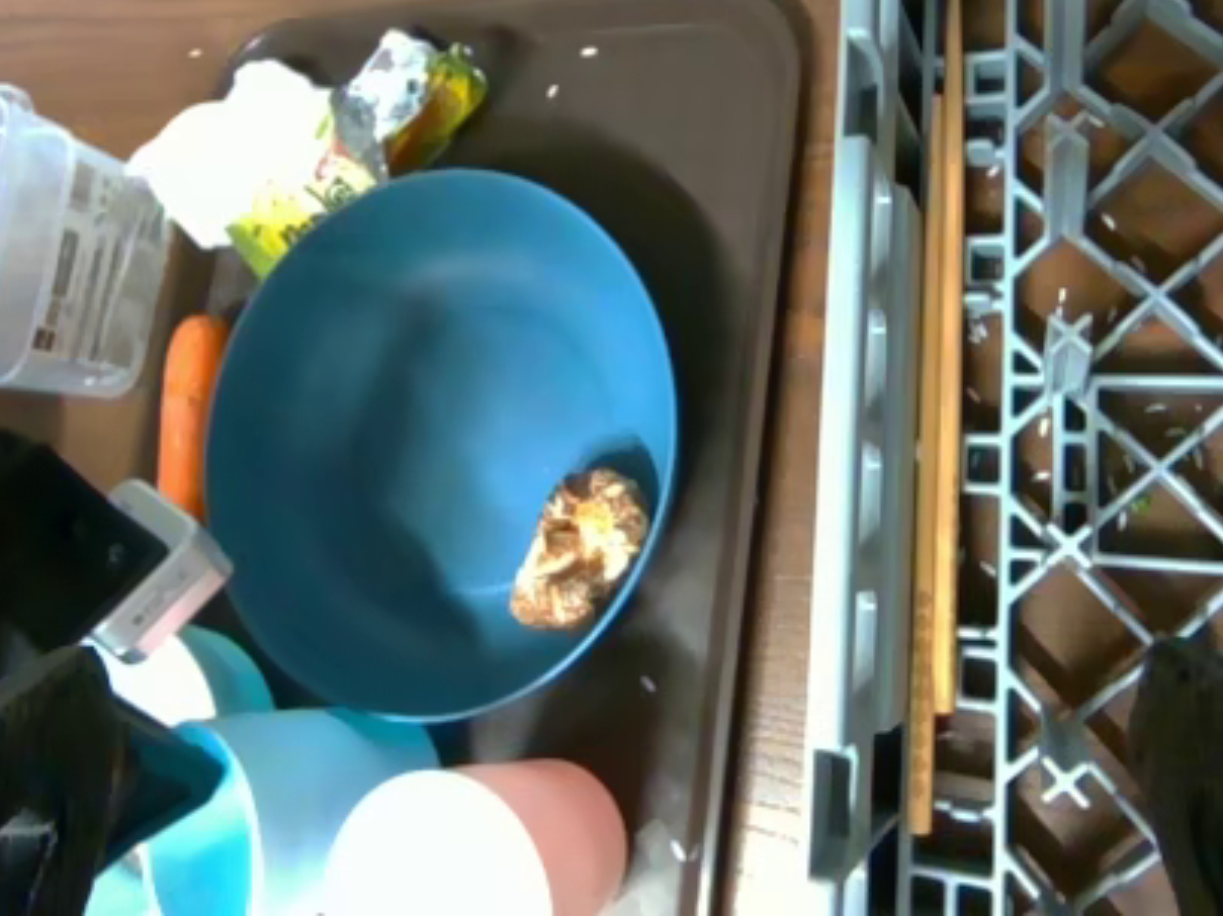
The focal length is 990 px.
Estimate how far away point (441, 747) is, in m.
0.386
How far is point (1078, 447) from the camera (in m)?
0.312
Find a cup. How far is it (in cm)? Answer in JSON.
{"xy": [514, 835], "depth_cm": 27.9}
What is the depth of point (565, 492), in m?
0.361
